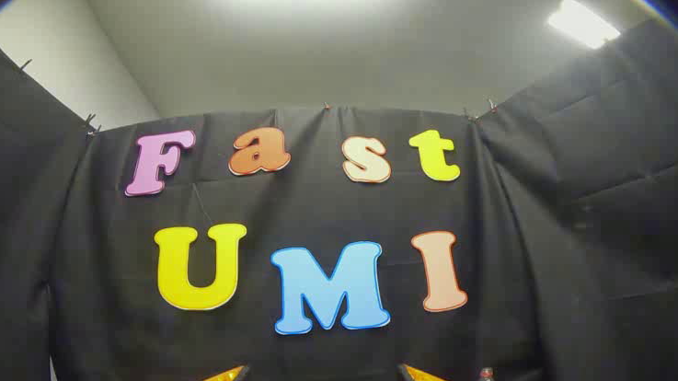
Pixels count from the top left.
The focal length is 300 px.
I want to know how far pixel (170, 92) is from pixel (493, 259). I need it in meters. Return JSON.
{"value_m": 3.084}
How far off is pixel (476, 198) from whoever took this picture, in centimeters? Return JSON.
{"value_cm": 104.4}
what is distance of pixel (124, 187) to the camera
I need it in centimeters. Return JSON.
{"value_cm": 93.1}
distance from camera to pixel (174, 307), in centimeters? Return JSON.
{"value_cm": 72.2}
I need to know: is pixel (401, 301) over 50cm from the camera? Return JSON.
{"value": true}
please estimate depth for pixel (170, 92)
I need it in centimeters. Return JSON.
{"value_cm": 249.3}
